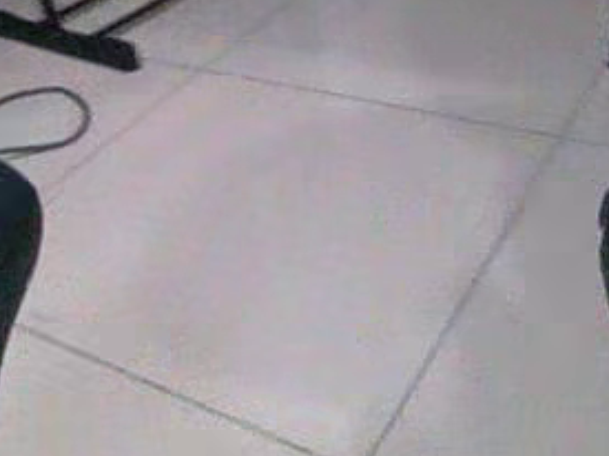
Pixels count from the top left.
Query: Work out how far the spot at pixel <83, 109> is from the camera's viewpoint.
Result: around 51.4 inches
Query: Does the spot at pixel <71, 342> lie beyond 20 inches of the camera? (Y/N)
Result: Y
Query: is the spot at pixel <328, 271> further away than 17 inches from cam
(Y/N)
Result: Y
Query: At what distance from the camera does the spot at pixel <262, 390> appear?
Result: around 34.2 inches
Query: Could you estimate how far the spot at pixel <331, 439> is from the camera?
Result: around 32.4 inches
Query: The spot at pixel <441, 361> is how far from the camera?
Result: around 34.4 inches
